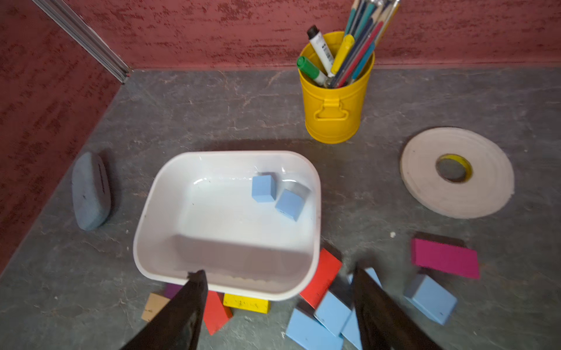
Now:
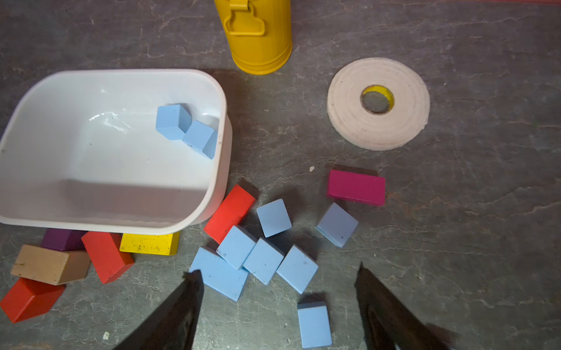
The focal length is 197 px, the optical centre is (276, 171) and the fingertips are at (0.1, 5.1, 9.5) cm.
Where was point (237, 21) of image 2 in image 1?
[324, 111]
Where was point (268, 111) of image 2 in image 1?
[344, 177]
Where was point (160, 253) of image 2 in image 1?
[258, 311]
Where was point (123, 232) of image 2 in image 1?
[239, 294]
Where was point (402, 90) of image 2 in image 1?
[480, 159]
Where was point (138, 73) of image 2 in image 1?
[242, 154]
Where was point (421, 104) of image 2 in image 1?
[504, 173]
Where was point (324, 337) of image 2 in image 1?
out of view
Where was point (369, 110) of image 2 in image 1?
[447, 178]
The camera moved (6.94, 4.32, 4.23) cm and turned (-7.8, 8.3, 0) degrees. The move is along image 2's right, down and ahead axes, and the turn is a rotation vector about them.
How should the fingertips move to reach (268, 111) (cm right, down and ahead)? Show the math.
Same point in image 1: (344, 177)
Lens distortion: small
Corrected for the turn = (344, 177) rotated by (7.8, -8.3, 0) degrees = (314, 150)
Shift in x = 314 - 268 = 46 px
Pixels from centre = 314 - 276 = 38 px
Depth = (focal length * move right - pixels from centre * move ahead) / shift = (197 * 6.94 - 38 * 4.23) / 46 = (1367.18 - 160.74) / 46 = 1206.44 / 46 = 26.2 cm
Right of the camera: about -1.1 cm
Down from the camera: about -7.5 cm
Offset = (right, down, depth) - fingertips = (-1.1, -7.5, 26.2) - (0.1, 5.1, 9.5) = (-1.2, -12.6, 16.7) cm
Would closing now pinch that exact spot? no
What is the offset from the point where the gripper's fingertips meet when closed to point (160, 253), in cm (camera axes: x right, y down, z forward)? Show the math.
Same point in image 1: (258, 311)
Lens distortion: small
Corrected for the turn = (258, 311) rotated by (7.8, -8.3, 0) degrees = (231, 277)
Shift in x = 231 - 160 = 71 px
Pixels from centre = 231 - 276 = -45 px
Depth = (focal length * move right - pixels from centre * move ahead) / shift = (197 * 6.94 - (-45) * 4.23) / 71 = (1367.18 - (-190.35)) / 71 = 1557.53 / 71 = 21.9 cm
Right of the camera: about -12.9 cm
Down from the camera: about 8.6 cm
Offset = (right, down, depth) - fingertips = (-12.9, 8.6, 21.9) - (0.1, 5.1, 9.5) = (-13.0, 3.5, 12.4) cm
Would closing now pinch that exact spot? no
